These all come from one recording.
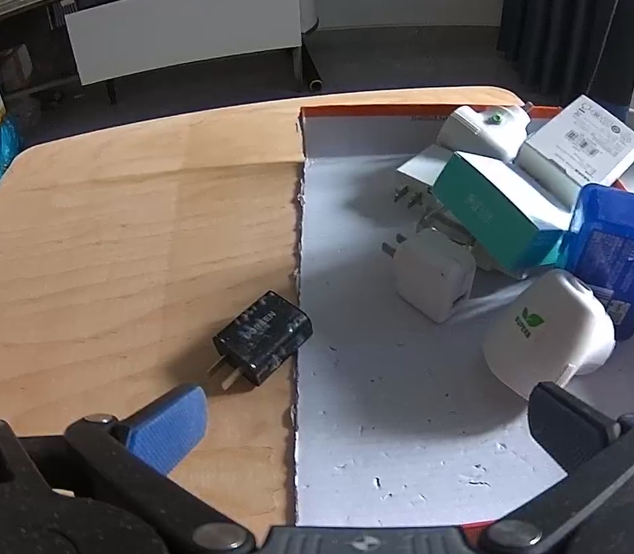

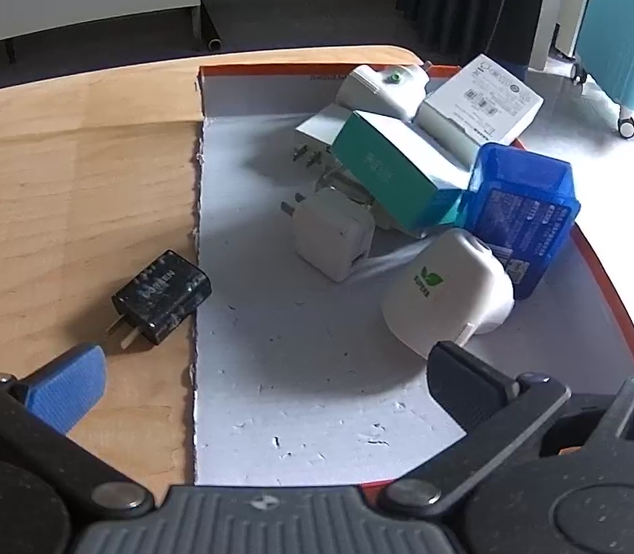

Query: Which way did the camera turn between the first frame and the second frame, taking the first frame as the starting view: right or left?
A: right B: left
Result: A
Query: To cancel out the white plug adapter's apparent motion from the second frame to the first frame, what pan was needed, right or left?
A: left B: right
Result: B
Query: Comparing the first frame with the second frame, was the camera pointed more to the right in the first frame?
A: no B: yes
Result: A
